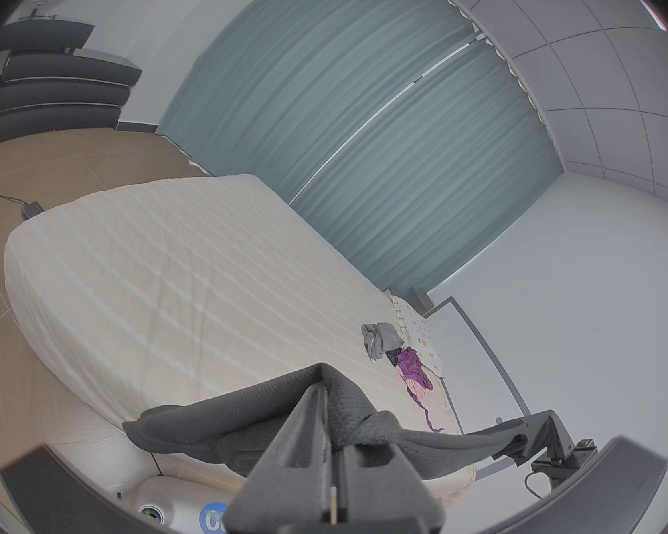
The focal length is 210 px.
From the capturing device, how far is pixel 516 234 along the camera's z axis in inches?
65.29

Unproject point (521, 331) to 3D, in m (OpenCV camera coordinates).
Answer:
(1.309, 0.428, 1.094)

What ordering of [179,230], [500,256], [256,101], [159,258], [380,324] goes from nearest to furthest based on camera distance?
[159,258], [179,230], [380,324], [256,101], [500,256]

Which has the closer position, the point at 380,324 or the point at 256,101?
the point at 380,324

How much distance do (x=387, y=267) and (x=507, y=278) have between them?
1.14 m

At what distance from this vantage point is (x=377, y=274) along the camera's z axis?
2145 millimetres

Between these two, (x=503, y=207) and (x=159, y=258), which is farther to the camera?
(x=503, y=207)

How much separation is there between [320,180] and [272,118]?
69.9 centimetres

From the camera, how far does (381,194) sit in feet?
5.84

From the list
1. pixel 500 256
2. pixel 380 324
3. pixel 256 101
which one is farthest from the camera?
pixel 500 256

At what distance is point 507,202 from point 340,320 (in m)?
2.13

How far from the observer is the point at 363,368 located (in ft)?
2.52

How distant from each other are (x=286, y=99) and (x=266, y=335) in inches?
73.49

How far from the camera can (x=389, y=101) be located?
1.43m

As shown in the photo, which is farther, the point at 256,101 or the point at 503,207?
the point at 503,207

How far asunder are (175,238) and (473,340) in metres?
1.87

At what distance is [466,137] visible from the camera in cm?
149.8

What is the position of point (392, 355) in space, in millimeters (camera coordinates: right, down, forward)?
(306, 460, 998)

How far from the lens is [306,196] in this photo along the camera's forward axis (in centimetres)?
181.7

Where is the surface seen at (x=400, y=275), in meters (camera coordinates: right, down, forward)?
(0.703, 0.085, 2.144)

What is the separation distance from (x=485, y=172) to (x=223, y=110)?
2.49 meters

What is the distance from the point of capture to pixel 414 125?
1501 mm

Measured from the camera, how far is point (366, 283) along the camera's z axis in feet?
5.31
